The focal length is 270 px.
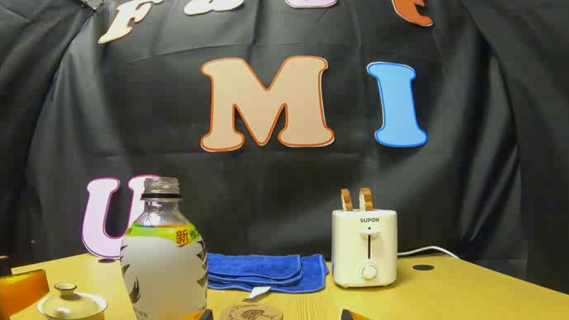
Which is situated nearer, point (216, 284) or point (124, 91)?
point (216, 284)

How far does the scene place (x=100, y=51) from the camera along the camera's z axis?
86.8 centimetres

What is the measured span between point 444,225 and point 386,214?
35.0 cm

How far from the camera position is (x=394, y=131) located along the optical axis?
27.81 inches

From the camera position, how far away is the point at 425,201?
65.7 centimetres

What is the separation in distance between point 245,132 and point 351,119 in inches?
11.85

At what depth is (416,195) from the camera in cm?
66.2

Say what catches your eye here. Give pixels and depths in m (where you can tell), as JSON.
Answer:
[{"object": "teacup", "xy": [72, 313]}, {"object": "toaster", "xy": [366, 246], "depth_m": 0.441}, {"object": "coaster", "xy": [251, 315], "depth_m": 0.329}, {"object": "bottle", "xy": [164, 260], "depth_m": 0.134}]

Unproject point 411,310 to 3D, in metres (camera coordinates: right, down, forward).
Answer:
(0.199, 0.253, 0.305)

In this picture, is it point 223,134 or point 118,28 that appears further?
point 118,28

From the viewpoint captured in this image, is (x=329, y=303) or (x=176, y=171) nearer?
(x=329, y=303)

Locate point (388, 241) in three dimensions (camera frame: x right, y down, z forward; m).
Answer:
(0.194, 0.165, 0.436)

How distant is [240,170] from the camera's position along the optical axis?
28.62 inches

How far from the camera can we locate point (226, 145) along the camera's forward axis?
73.1 cm

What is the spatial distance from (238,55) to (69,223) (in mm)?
905

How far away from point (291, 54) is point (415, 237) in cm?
73.0

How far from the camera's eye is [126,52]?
83.8cm

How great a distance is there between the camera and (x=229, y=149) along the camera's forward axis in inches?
28.76
